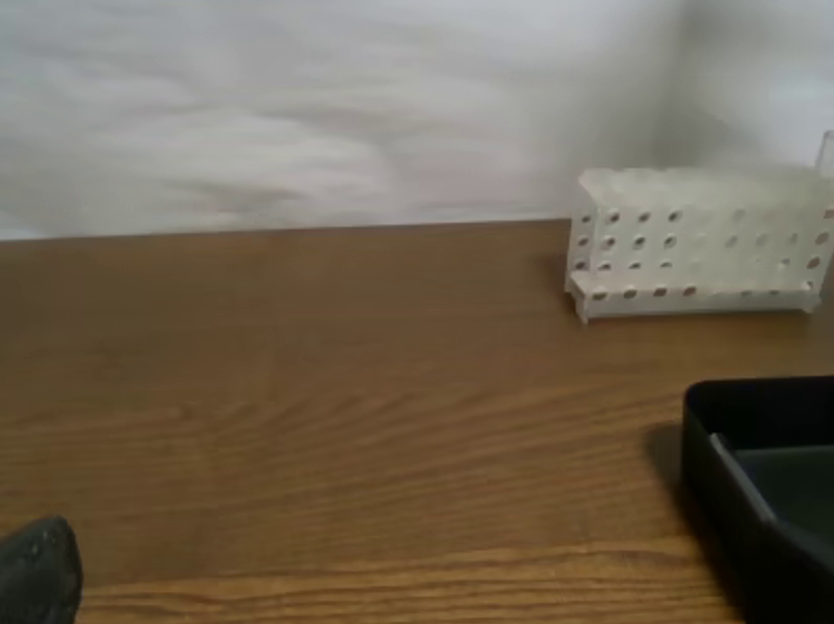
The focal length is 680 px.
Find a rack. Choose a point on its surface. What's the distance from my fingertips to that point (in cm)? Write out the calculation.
Where the fingertips would meet: pixel (406, 562), depth ≈ 9.6 cm
Rack: pixel (704, 242), depth ≈ 47.0 cm
Ahead = object depth − fingertip depth = 47.0 − 9.6 = 37.4 cm
Right of the fingertips ≈ 20.7 cm
Down from the fingertips ≈ -8.3 cm
Distance = √(ahead² + right² + down²) = √(37.4² + 20.7² + (-8.3)²) = 43.5 cm
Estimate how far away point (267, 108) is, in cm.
57.3
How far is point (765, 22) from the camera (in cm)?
57.8
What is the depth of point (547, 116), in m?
0.600
